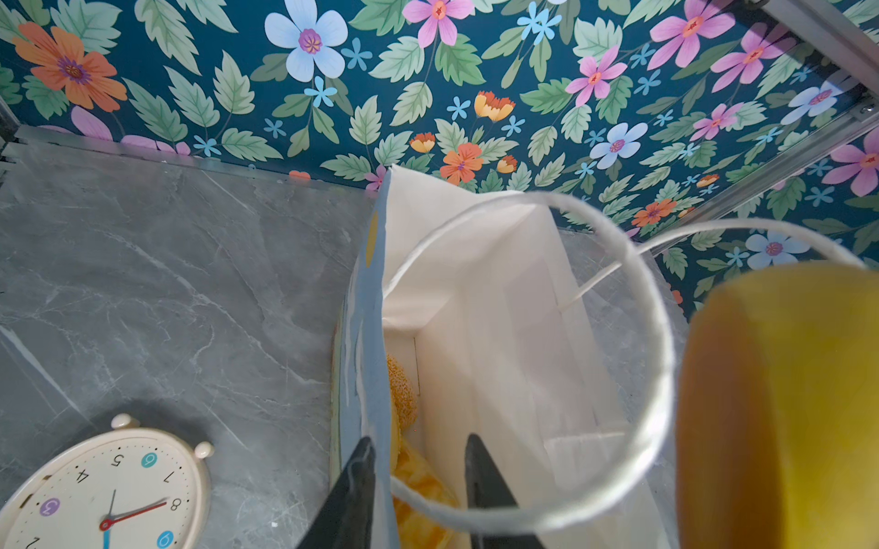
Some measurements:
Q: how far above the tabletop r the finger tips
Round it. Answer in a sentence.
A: I'd estimate 28cm.
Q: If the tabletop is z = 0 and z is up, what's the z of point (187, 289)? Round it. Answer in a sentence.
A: Its height is 0cm.
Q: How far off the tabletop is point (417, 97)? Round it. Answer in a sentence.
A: It's 15cm up.
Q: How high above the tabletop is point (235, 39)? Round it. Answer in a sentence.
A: Its height is 16cm.
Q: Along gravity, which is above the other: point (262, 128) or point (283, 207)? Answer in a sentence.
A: Point (262, 128) is higher.
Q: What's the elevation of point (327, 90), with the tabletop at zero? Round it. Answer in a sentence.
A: It's 13cm up.
